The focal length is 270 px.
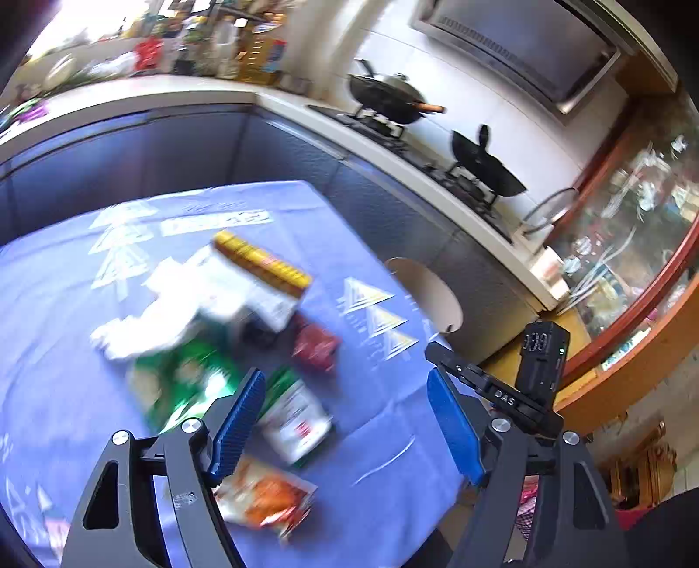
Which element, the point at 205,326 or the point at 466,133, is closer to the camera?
the point at 205,326

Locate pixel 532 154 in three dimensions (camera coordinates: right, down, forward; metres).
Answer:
(0.786, -0.611, 0.791)

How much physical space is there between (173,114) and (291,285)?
0.650m

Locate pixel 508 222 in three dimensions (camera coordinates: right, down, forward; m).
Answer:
(0.670, -0.320, 0.919)

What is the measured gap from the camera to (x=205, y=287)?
0.705 ft

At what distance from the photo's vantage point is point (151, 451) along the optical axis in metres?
0.059

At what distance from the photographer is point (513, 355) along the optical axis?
0.740 m

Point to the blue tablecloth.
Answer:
(53, 297)

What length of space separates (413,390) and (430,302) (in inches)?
13.66

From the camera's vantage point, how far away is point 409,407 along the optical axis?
1.049ft

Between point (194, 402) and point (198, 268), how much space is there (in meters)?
0.137

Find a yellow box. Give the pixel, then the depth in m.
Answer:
(262, 264), 0.272 m

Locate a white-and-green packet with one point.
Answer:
[297,426]

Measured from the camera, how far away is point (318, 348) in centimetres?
29.9

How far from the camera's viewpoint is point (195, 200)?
0.372m

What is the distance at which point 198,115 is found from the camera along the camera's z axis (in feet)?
1.782

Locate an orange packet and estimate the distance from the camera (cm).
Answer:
(267, 498), 15.7 cm

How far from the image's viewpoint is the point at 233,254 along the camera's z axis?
0.265 meters

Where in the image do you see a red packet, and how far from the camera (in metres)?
(317, 345), 0.299 metres

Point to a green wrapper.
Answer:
(184, 385)

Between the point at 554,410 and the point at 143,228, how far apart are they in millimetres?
893

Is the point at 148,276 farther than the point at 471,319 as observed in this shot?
No
